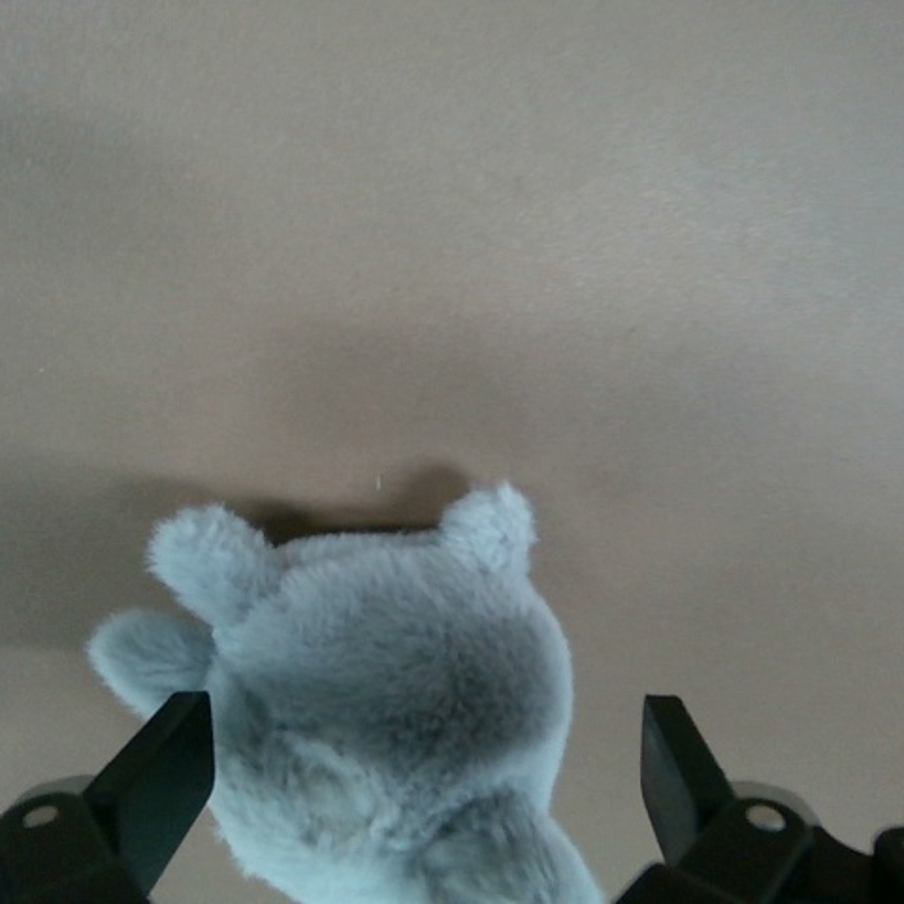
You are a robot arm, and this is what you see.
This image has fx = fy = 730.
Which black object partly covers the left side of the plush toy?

The left gripper finger is in front of the toy's left side.

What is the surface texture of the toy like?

soft and fluffy

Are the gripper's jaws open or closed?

The gripper's jaws are open.

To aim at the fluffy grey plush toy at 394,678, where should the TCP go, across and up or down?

Approximately 0.2 inches left and 0.8 inches up.

